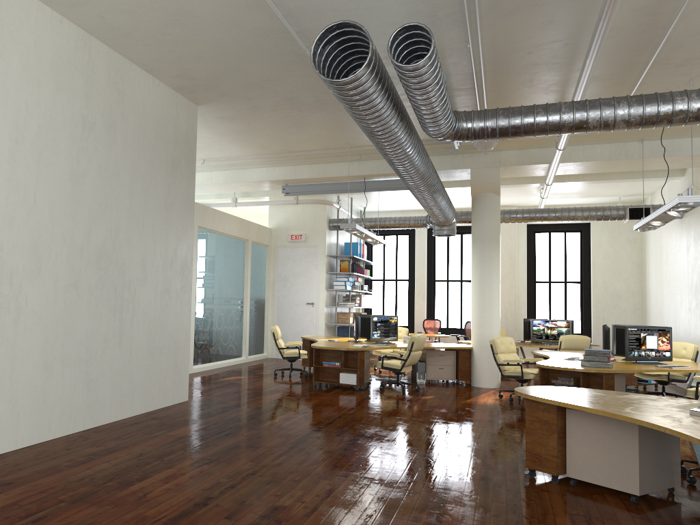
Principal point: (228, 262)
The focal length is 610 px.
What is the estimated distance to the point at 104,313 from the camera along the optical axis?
279 inches

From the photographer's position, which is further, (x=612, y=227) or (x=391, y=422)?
(x=612, y=227)

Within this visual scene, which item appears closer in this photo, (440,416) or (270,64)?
(270,64)

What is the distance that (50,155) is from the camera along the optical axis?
20.5 feet

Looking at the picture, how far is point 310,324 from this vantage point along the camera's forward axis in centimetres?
1596

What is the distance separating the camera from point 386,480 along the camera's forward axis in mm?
5129

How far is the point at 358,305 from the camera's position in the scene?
1690 centimetres

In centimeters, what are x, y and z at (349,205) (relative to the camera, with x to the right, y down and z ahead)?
(359, -170, 1801)

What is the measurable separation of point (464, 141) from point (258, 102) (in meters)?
3.24

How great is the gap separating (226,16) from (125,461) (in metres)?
4.54

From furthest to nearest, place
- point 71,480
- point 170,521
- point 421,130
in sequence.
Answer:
point 421,130
point 71,480
point 170,521

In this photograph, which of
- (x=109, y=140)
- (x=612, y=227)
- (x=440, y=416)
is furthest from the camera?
(x=612, y=227)

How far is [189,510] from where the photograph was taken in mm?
4253

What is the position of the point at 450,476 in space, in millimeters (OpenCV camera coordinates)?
(1946, 1879, 5333)

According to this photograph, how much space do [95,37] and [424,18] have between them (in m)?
3.60

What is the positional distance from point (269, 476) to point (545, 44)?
5.55 m

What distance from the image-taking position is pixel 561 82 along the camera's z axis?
786 cm

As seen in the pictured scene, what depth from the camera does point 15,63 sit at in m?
5.80

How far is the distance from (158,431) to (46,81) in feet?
13.0

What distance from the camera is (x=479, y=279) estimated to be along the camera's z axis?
457 inches

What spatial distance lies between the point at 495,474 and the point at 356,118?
3.60 m

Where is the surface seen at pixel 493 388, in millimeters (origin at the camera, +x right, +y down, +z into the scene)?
(4958, 2360, 11343)

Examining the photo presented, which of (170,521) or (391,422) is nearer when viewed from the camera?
(170,521)
